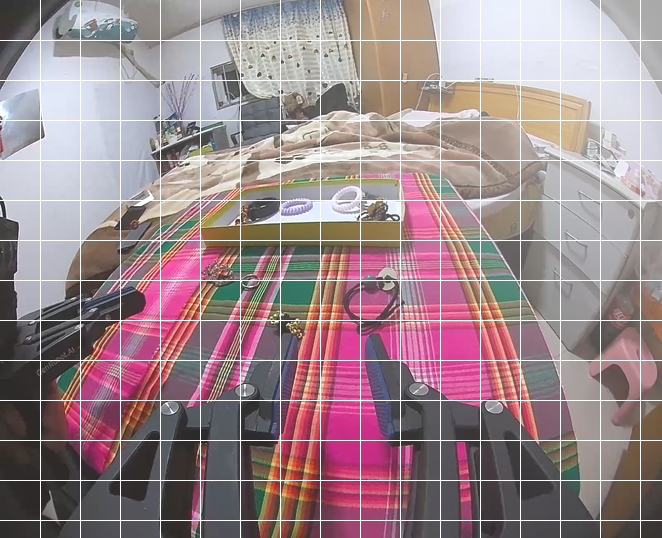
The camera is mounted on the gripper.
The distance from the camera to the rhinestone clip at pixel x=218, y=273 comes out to 0.289 m.
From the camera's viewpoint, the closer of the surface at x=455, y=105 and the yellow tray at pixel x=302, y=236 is the yellow tray at pixel x=302, y=236.
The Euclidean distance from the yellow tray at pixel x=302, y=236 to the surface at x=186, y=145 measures 2.644 m.
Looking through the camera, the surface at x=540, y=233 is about 0.655 m away.
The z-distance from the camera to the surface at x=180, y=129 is 2.056 m.
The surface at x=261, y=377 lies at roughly 0.087 m from the camera.
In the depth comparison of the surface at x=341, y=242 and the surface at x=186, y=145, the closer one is the surface at x=341, y=242.
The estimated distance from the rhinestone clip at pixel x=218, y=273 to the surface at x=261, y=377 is 0.234 m.
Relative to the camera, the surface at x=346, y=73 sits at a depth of 2.039 m.
